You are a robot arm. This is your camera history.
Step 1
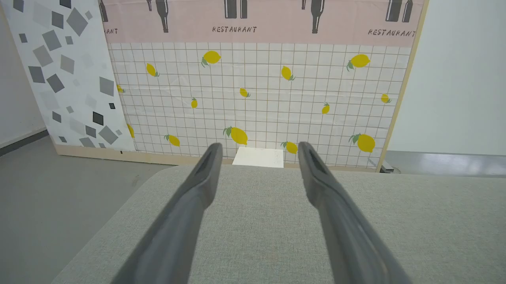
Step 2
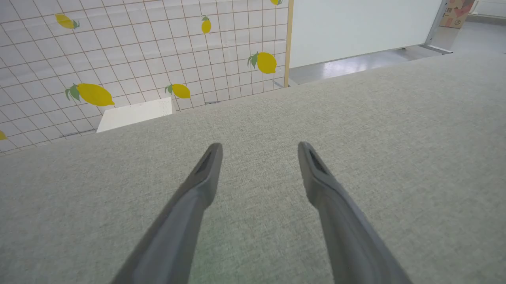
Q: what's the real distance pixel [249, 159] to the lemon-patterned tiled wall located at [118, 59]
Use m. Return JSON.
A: {"answer_m": 0.623}
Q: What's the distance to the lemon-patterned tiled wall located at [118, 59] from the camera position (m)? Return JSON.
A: {"answer_m": 0.571}
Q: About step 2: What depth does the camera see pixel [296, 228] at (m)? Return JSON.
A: {"answer_m": 0.112}
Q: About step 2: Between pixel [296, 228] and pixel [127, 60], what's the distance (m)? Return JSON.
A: {"answer_m": 0.680}
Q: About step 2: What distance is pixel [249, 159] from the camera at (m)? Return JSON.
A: {"answer_m": 0.159}
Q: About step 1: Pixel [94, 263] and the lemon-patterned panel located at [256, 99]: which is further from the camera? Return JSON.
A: {"answer": "lemon-patterned panel located at [256, 99]"}
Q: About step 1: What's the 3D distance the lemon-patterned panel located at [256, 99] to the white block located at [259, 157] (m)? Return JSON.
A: {"answer_m": 0.264}
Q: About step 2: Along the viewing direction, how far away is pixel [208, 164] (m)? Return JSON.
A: {"answer_m": 0.095}
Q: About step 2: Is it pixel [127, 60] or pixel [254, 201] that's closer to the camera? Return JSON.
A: {"answer": "pixel [254, 201]"}
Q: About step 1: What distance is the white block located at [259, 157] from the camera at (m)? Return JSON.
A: {"answer_m": 0.885}
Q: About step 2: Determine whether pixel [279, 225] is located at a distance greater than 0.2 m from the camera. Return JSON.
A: {"answer": false}
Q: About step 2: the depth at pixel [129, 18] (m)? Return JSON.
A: {"answer_m": 0.521}
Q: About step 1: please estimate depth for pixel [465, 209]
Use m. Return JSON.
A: {"answer_m": 0.299}
